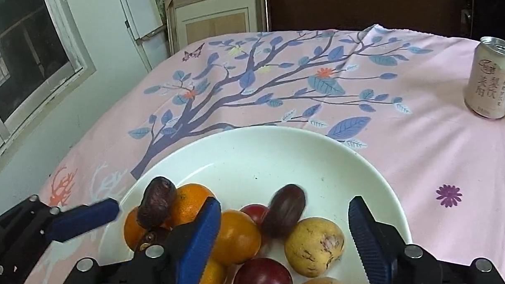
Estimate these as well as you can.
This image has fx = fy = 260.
1. will need to grip the mangosteen at 284,215, how wide is it
The physical width of the mangosteen at 284,215 comes out to 2.2 cm.
2. distance from camera to the white plate at 268,153?
The white plate at 268,153 sits 24.6 cm from the camera.
3. The mangosteen at 284,215 length?
The true length of the mangosteen at 284,215, not its pixel size, is 4.1 cm.
4. What's the distance from my viewpoint to the mangosteen at 284,215?
From where the picture was taken, the mangosteen at 284,215 is about 15.7 cm away.
